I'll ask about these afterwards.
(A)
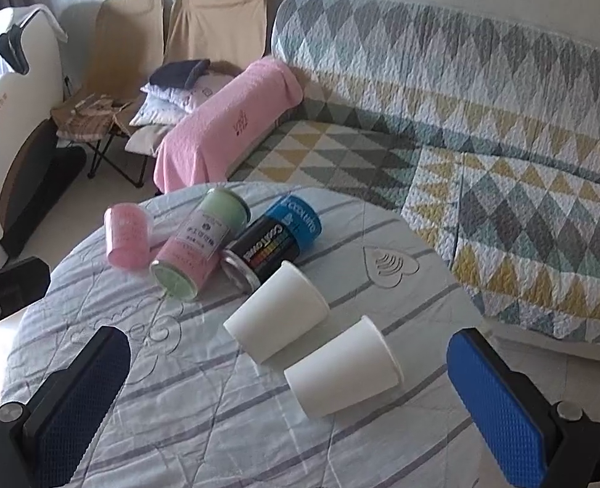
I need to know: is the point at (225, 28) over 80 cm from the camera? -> yes
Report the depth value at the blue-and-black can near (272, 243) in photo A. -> It's roughly 41.5 cm from the lens.
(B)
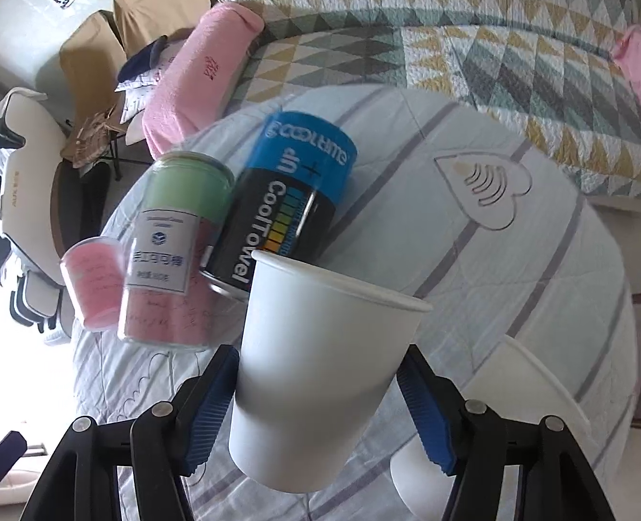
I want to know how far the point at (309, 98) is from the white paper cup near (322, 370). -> 24.7 cm
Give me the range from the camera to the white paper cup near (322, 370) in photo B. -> 8.2 cm.
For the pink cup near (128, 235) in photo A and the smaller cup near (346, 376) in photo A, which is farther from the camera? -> Farther: the pink cup
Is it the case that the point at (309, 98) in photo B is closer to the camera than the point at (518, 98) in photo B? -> yes
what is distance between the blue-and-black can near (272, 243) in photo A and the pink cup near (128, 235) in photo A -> Straight line: 18.7 cm.
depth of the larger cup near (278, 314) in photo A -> I'd say 35.6 cm.
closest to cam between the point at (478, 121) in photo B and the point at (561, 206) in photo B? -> The point at (561, 206) in photo B is closer to the camera.
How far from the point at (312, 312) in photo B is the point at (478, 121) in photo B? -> Somewhere around 21.7 cm.
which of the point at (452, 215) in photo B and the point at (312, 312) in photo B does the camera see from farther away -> The farther one is the point at (452, 215) in photo B.
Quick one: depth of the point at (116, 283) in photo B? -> 21.5 cm from the camera.
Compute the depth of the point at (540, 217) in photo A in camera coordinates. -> Roughly 96.2 cm.
